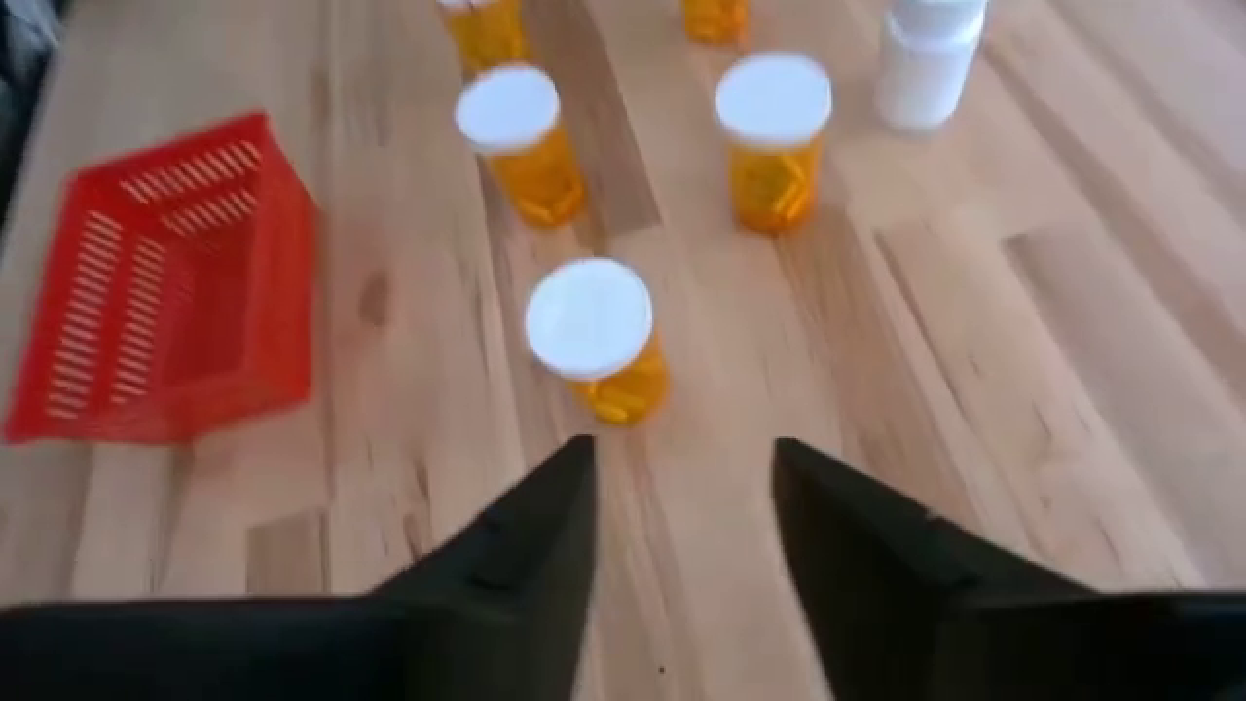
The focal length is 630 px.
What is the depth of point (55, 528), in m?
0.304
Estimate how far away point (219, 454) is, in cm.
30.3
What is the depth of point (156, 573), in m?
0.283
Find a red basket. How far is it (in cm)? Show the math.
Location: (170, 333)
Opposite edges: (161, 147), (161, 441)
Apparent size = 441 − 147 = 294 px
True size ≈ 15.0 cm
Depth = focal length × true size ÷ apparent size = 630 × 15.0 ÷ 294 = 32.1 cm
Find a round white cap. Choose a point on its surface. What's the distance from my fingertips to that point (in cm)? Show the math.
Where the fingertips would meet: pixel (691, 460), depth ≈ 10.9 cm
Round white cap: pixel (509, 100), depth ≈ 27.1 cm
Forward = object depth − fingertip depth = 27.1 − 10.9 = 16.2 cm
Right of the fingertips ≈ -6.3 cm
Down from the fingertips ≈ -12.7 cm
Distance = √(forward² + right² + down²) = √(16.2² + (-6.3)² + (-12.7)²) = 21.5 cm
